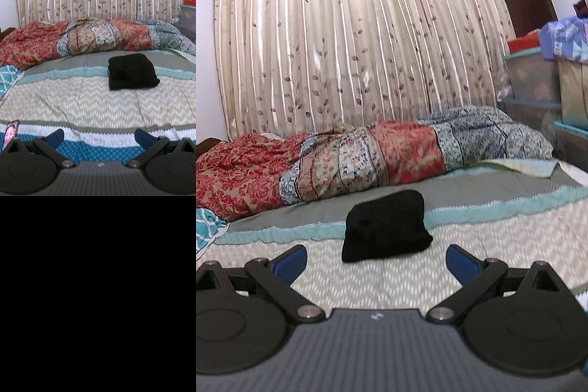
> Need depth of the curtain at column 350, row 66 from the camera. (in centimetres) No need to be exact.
123
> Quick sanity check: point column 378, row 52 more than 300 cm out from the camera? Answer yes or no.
No.
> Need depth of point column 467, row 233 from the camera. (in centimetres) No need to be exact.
49
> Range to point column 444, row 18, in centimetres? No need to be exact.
110
